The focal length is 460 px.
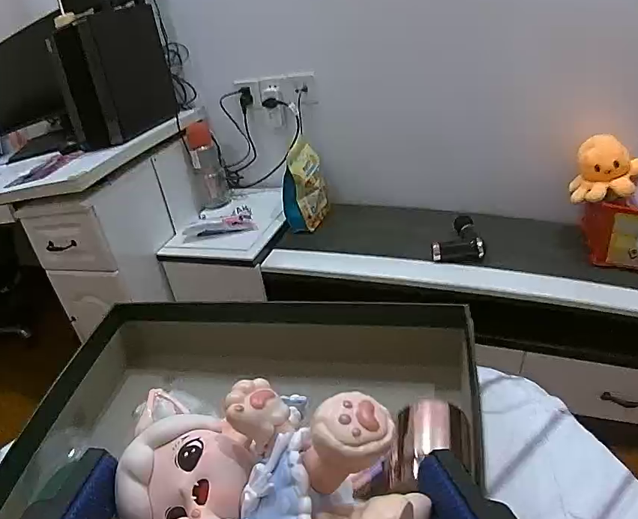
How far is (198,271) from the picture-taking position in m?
1.165

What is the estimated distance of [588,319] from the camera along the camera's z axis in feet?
2.912

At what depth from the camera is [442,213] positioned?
4.045ft

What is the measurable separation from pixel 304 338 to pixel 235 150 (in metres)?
1.133

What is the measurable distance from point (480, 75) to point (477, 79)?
1.5 cm

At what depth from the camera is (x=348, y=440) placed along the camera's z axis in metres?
0.083

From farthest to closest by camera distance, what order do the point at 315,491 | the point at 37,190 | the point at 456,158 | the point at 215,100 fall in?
1. the point at 215,100
2. the point at 456,158
3. the point at 37,190
4. the point at 315,491

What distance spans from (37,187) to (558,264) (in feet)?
4.074

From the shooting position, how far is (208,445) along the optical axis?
9.6cm

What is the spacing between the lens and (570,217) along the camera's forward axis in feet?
3.714

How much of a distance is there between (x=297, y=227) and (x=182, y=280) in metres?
0.336

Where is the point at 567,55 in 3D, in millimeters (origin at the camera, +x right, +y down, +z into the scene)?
(610, -519, 937)

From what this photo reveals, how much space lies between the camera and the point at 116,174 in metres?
1.050

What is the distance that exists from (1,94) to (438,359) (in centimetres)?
174.4

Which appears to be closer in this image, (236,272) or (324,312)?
(324,312)

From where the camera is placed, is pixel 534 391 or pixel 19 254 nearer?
pixel 534 391

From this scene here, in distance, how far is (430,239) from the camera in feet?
3.659

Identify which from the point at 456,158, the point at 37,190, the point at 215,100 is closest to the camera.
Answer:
the point at 37,190

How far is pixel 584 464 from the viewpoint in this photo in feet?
0.773

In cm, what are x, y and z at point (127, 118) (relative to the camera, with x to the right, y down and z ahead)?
(-48.8, -38.8, 110.7)

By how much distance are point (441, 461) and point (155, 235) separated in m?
1.189

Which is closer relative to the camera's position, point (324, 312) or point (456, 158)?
point (324, 312)

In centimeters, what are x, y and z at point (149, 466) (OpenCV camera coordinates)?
(-3.9, 4.7, 9.4)
